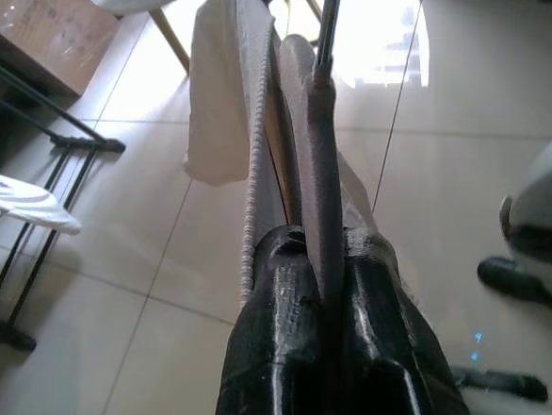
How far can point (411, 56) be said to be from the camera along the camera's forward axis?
1.024 m

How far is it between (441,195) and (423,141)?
146 mm

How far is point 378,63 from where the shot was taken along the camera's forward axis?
105.4 centimetres

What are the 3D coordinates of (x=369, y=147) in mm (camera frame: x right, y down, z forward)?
(239, -152, 968)

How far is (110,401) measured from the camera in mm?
960

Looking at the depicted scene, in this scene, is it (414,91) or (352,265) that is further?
(414,91)

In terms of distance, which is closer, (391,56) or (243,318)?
(243,318)

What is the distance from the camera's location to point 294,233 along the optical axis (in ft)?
0.264

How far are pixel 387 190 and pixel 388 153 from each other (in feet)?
0.322

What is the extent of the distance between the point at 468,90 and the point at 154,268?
0.948 meters

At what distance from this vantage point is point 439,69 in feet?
3.201

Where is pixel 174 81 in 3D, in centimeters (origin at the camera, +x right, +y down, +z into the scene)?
(-35.9, -44.6, 135.7)

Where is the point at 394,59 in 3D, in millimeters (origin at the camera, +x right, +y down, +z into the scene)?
(326, -406, 1040)

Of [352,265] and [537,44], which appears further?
[537,44]

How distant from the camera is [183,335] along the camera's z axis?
954 millimetres

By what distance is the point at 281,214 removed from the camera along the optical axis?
0.105 meters

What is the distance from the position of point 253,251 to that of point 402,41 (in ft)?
3.701

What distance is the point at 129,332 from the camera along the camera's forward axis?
1.021m

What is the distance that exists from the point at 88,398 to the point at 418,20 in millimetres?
1361

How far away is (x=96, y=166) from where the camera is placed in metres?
1.360
